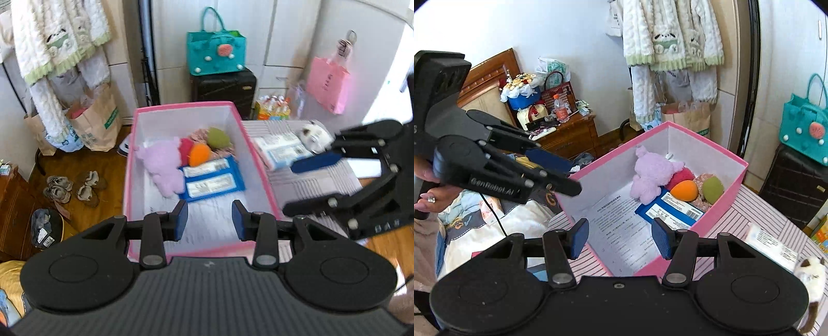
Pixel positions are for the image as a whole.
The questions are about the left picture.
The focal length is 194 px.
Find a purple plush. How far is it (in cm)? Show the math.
Location: (163, 163)
Endpoints: (157, 140), (164, 196)
Apparent span = √((164 − 157)² + (196 − 140)²) = 56 px
Real span ≈ 10.6 cm
Depth = focal length × real span / apparent span = 194 × 10.6 / 56 = 36.7 cm
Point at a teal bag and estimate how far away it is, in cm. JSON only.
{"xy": [216, 53], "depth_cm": 84.2}
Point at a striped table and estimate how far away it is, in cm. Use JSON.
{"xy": [318, 181], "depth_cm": 41.2}
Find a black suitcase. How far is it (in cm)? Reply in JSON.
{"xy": [224, 87], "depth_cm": 95.7}
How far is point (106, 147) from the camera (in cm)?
104.7
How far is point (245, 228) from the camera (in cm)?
10.6
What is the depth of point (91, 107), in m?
0.863
